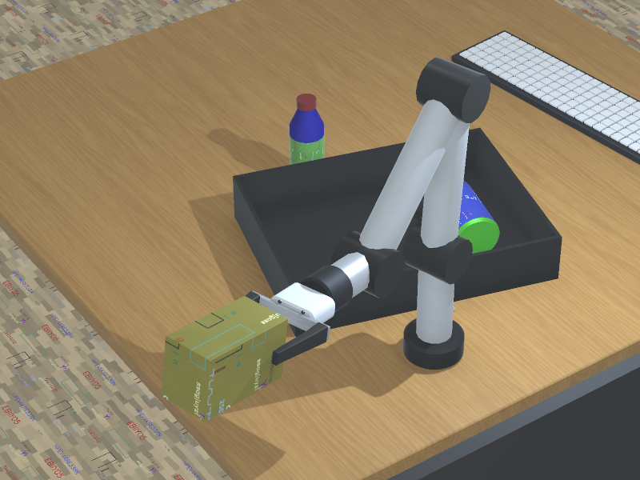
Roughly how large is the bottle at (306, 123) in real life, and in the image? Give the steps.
Real size ≈ 10.4 cm
Endpoints: (306, 94), (306, 161)
Apparent size = 161 - 94 = 67 px
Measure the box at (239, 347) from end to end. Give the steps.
Real size ≈ 16.3 cm
Endpoints: (162, 392), (287, 320)
Apparent size = √((287 - 162)² + (392 - 320)²) = 144 px
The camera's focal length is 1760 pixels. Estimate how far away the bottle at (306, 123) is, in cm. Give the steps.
Depth = focal length · real size / apparent size = 1760 · 10.4 / 67 = 273.2 cm
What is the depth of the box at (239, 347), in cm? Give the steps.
Depth = focal length · real size / apparent size = 1760 · 16.3 / 144 = 199.2 cm
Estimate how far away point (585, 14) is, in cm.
449.2
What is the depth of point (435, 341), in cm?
237.4
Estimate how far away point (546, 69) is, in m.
2.980
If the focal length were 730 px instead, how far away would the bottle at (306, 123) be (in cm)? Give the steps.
Depth = focal length · real size / apparent size = 730 · 10.4 / 67 = 113.3 cm
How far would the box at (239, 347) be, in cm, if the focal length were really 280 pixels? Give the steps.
Depth = focal length · real size / apparent size = 280 · 16.3 / 144 = 31.7 cm
